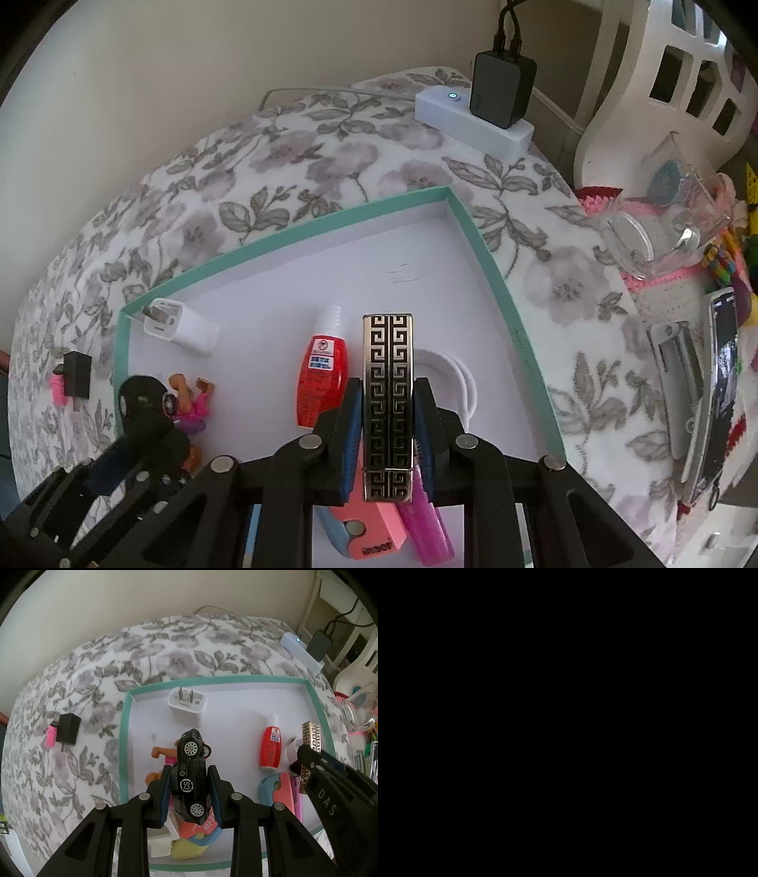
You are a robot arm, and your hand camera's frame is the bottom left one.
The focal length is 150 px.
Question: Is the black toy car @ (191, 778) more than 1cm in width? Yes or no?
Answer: yes

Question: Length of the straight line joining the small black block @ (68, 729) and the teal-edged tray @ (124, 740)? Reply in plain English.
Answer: Around 12.1cm, point to point.

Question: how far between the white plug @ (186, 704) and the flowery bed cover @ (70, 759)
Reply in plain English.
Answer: ~22.0cm

